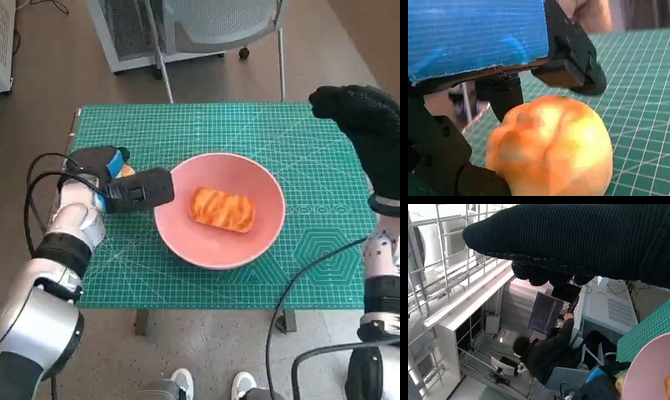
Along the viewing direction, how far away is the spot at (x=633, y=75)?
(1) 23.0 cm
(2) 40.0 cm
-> 1
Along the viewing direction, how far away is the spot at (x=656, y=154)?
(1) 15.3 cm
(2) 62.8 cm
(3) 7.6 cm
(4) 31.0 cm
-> 1
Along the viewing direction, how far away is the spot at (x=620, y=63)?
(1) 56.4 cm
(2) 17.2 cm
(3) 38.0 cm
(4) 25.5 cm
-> 4
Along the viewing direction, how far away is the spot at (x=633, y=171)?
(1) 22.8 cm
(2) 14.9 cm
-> 2
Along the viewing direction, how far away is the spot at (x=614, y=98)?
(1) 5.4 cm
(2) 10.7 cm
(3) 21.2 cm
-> 3
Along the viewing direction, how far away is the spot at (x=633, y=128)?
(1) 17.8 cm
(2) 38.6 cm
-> 1
